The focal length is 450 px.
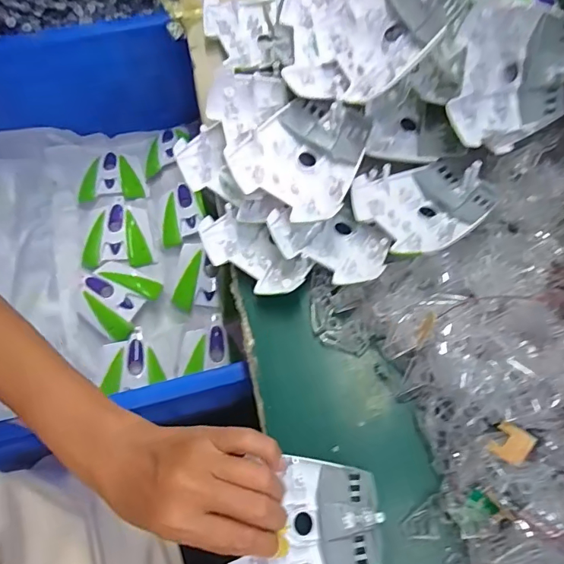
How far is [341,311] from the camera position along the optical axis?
0.383 m

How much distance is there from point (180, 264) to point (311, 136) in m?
0.286

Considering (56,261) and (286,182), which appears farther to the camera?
(56,261)

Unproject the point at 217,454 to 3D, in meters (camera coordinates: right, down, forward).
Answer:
(-0.038, 0.107, 0.268)

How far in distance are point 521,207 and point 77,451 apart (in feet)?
1.296

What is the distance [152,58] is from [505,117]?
47.3 centimetres

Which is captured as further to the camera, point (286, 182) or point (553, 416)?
point (286, 182)

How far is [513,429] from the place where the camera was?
30.2 cm

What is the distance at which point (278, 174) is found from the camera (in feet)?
1.270

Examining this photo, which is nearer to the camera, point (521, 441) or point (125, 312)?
point (521, 441)

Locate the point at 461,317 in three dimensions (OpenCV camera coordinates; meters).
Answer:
(0.136, 0.028, 0.325)

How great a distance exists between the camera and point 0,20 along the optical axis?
682 mm

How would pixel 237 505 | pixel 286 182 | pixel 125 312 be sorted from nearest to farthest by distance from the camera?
pixel 237 505 → pixel 286 182 → pixel 125 312

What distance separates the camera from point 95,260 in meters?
0.634

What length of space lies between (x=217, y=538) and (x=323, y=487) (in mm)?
96

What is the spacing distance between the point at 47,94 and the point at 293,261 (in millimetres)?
502

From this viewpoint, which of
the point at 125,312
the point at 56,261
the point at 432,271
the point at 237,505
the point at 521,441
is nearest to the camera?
the point at 237,505

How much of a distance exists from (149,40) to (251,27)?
0.576 ft

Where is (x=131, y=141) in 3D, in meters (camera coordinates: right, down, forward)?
(-0.237, -0.219, 0.784)

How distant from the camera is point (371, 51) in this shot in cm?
38.8

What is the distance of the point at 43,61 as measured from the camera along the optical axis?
651 millimetres

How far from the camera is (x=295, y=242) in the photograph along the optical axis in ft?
1.264

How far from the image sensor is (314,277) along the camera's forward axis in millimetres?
393
